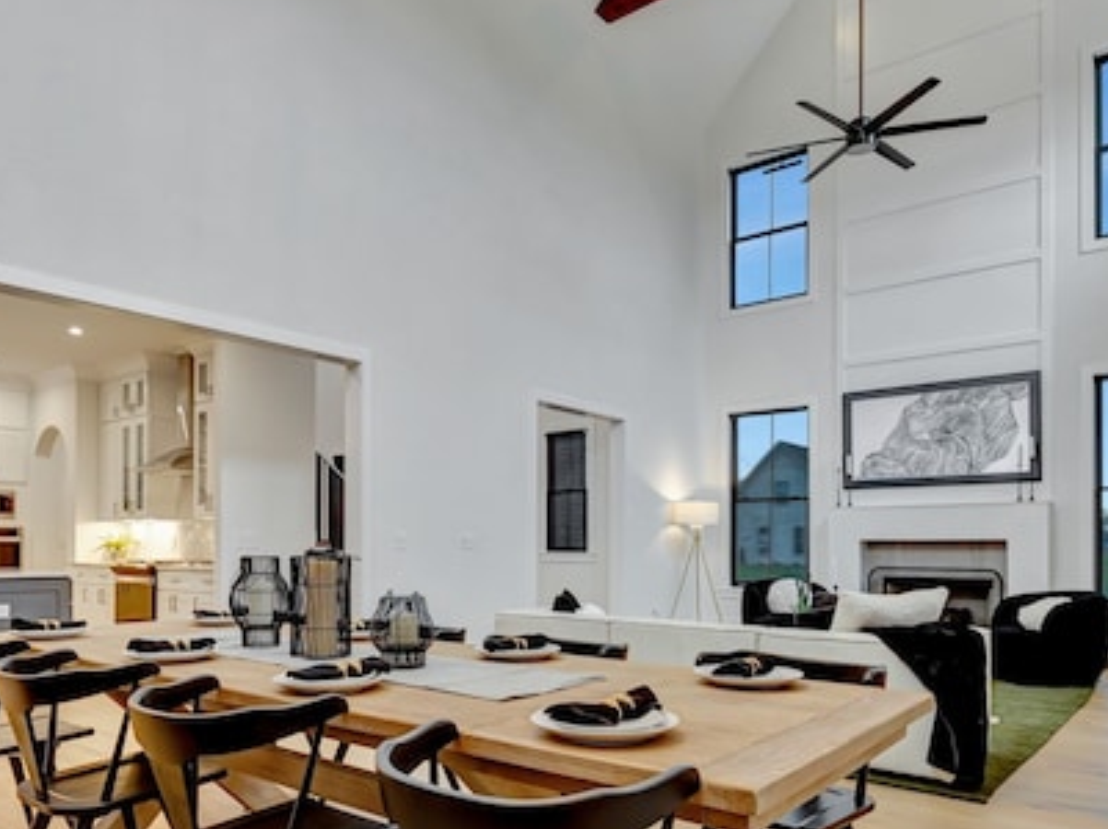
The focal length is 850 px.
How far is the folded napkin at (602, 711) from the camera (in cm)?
151.7
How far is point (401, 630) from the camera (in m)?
2.242
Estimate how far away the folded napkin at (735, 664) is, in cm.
201.8
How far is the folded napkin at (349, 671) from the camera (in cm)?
203.8
